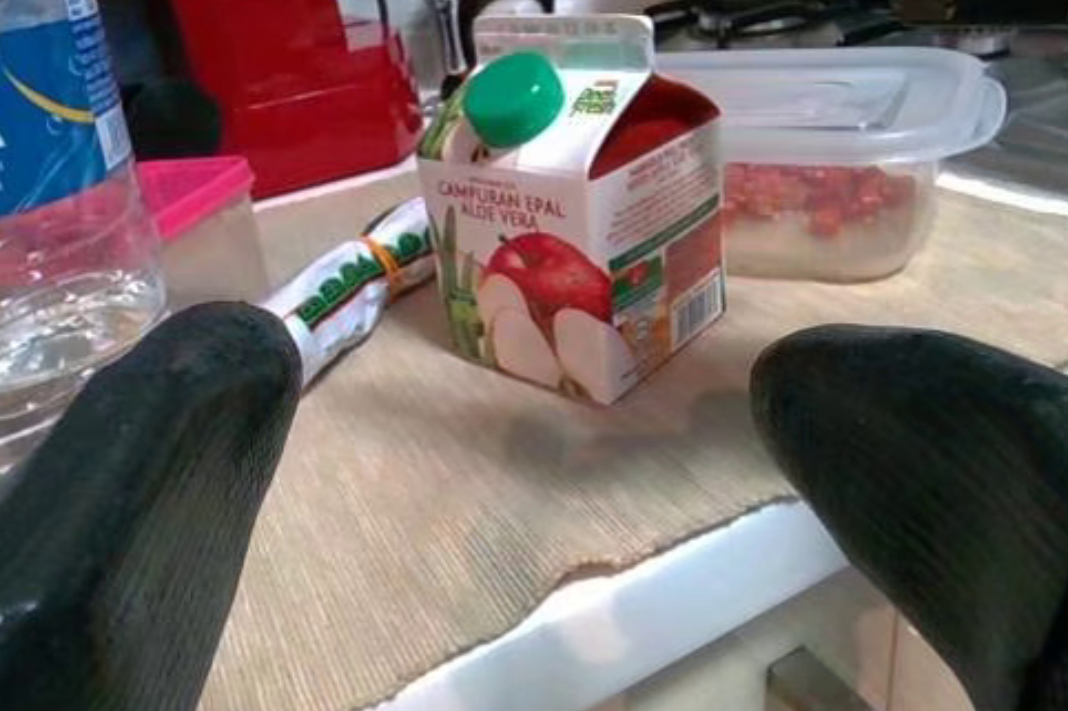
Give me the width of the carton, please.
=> 8.9 centimeters
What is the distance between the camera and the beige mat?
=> 24.7 centimeters
